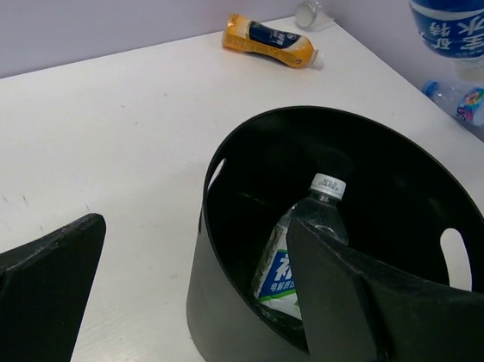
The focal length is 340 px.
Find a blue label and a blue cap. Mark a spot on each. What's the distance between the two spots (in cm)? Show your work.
Blue label: at (272, 37), depth ≈ 68.1 cm
Blue cap: at (429, 88), depth ≈ 73.5 cm
Gap across the image ≈ 36.5 cm
Depth gap = 73.5 - 68.1 = 5.4 cm
Straight-line distance = √(gap across the image² + depth gap²) = √(36.5² + 5.4²) = 36.9 cm
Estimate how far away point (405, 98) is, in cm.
71.3
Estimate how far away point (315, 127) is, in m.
0.28
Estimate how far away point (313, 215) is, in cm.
30.6
